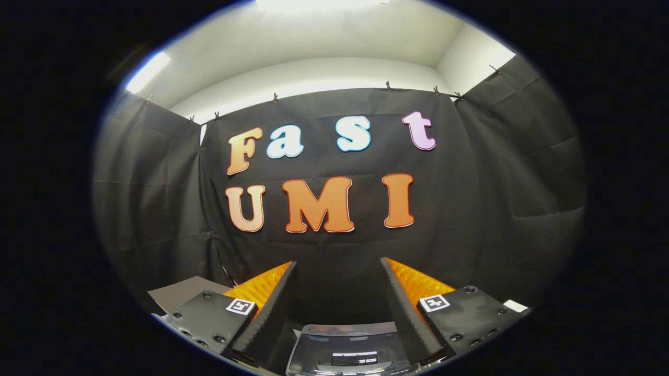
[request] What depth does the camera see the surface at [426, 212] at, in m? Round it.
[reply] 0.87
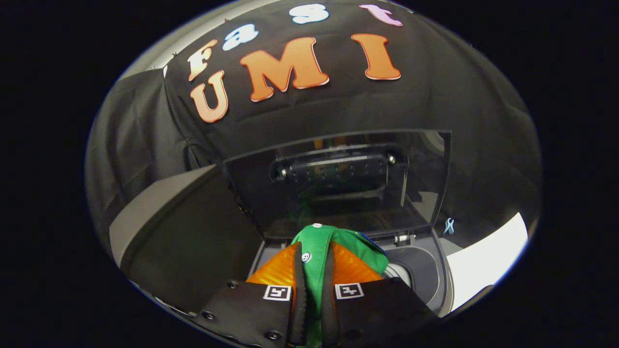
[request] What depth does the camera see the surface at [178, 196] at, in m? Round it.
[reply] 0.20
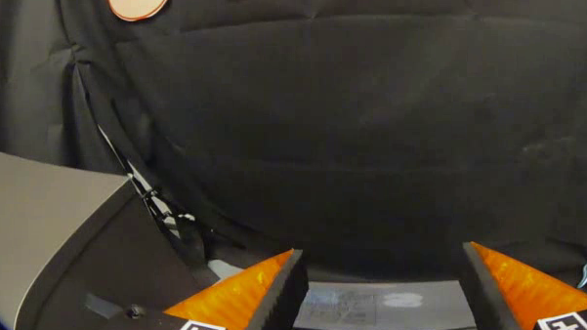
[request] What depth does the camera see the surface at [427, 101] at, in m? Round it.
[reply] 0.63
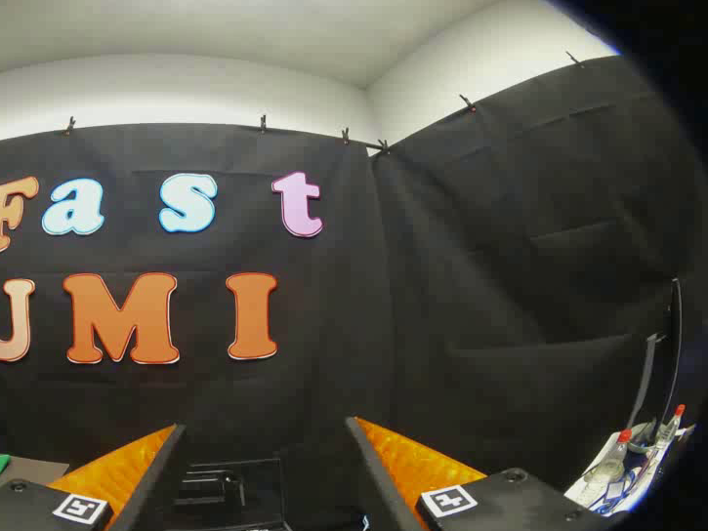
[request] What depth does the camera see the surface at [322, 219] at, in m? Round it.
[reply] 1.32
